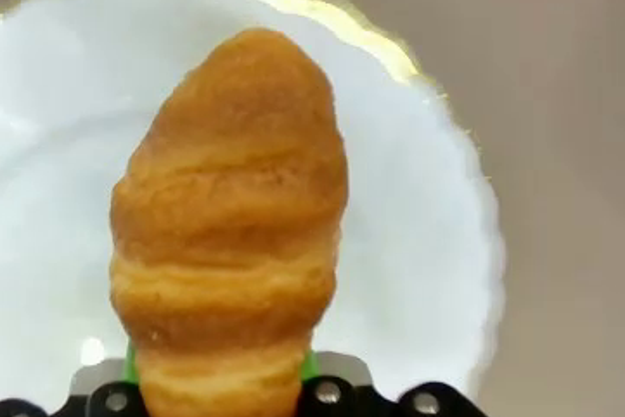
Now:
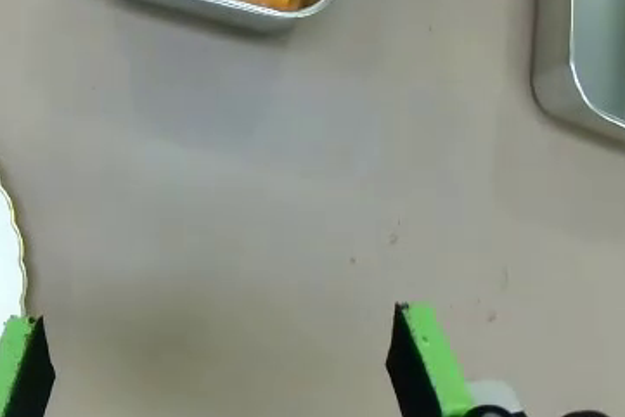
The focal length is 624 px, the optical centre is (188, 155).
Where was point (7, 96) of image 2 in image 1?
[521, 127]
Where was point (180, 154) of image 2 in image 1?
out of view
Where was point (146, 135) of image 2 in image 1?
out of view
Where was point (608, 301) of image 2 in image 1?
out of view
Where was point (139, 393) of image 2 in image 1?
out of view
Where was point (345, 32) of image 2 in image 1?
out of view
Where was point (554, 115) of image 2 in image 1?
out of view
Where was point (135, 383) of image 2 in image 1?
out of view
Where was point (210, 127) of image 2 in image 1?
out of view
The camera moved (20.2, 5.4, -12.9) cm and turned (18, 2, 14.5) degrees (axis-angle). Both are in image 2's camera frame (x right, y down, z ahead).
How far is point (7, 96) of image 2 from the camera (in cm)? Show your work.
In image 1: (521, 127)
Lens distortion: too large to triangulate
Estimated depth: about 31.9 cm
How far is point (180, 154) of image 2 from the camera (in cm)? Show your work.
In image 1: out of view, so can't triangulate
Estimated depth: about 32.4 cm
